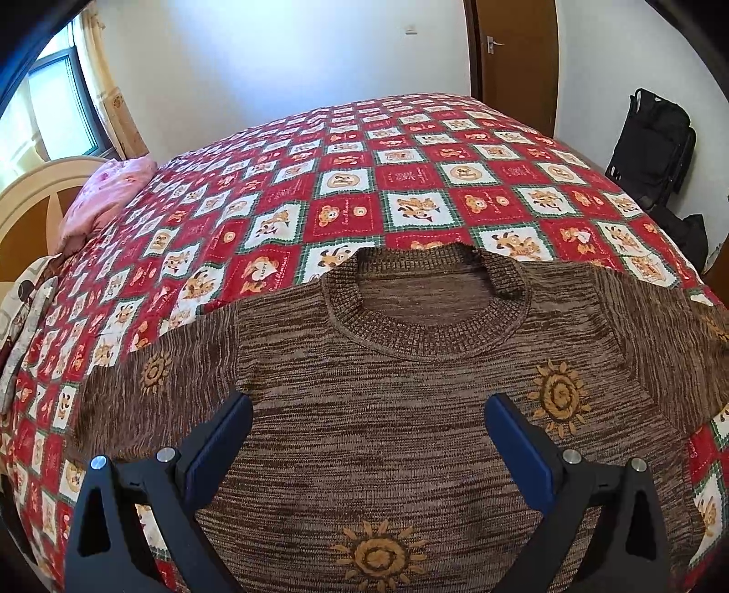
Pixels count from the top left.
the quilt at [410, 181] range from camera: 386 millimetres
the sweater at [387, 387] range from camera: 196 millimetres
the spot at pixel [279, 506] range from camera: 152 millimetres
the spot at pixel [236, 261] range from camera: 326 millimetres
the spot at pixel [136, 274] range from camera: 387 millimetres
